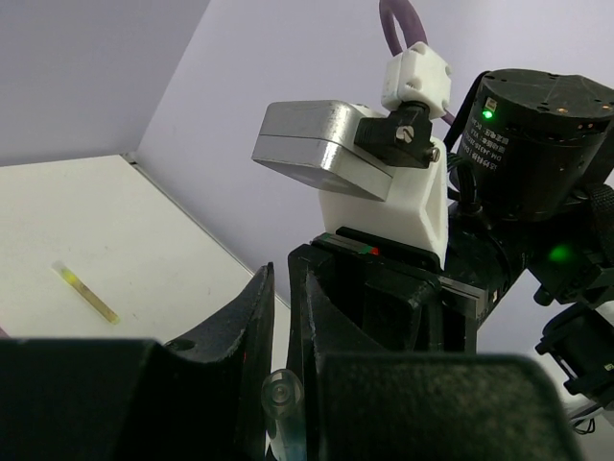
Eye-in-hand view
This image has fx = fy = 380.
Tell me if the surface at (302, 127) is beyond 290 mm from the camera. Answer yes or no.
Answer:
no
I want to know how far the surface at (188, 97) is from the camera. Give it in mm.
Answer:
~782 mm
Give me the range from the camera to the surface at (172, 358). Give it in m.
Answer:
~0.041 m
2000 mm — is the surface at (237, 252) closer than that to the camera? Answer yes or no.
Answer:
yes
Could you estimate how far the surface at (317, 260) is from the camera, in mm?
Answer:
~152 mm
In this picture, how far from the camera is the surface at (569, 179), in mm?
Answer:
~158 mm
